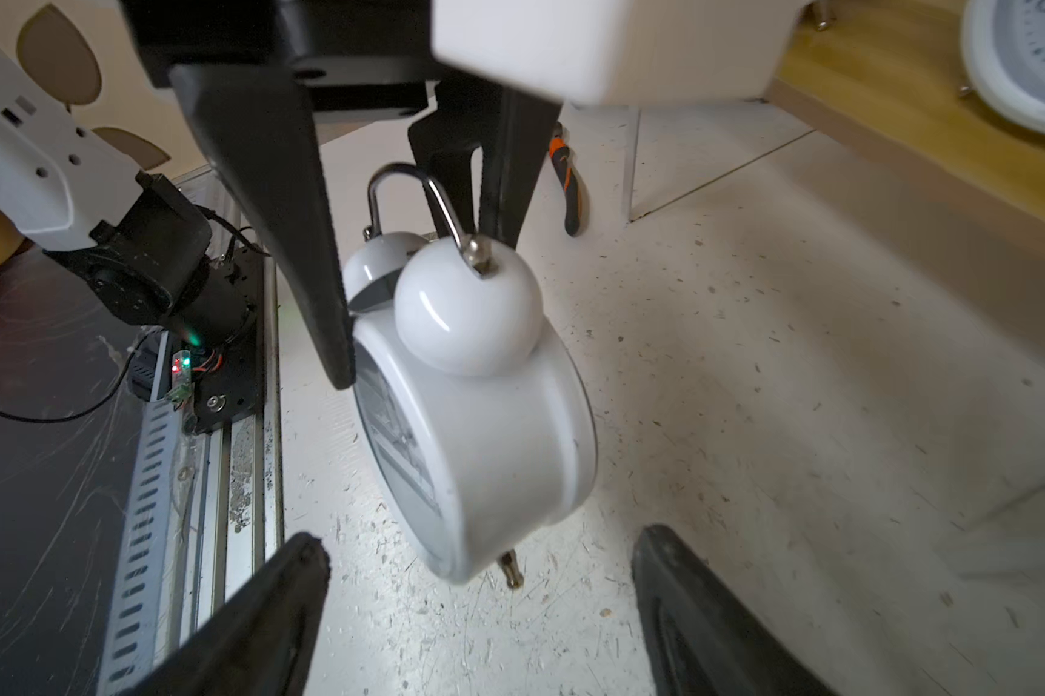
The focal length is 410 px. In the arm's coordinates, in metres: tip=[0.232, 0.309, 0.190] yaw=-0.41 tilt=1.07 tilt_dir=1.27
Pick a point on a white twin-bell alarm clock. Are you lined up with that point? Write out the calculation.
White twin-bell alarm clock: at (469, 391)
Spot straight below the gripper: (475, 557)
Error right in the image ≈ 0.003 m
Error up in the image ≈ 0.031 m
Image right, in the arm's axes = (cos(yaw), sin(yaw)) = (cos(-0.41), sin(-0.41)) = (0.917, -0.399)
Image up, in the arm's axes = (-sin(yaw), cos(yaw)) = (0.399, 0.917)
Move = error right × image right + error up × image up = 0.003 × (0.917, -0.399) + 0.031 × (0.399, 0.917) = (0.015, 0.027) m
New position = tip + move = (0.232, 0.309) + (0.015, 0.027) = (0.247, 0.336) m
Distance to move = √(0.015² + 0.027²) = 0.031 m
Lined up (within 0.02 m)? 0.031 ≥ 0.02, so no
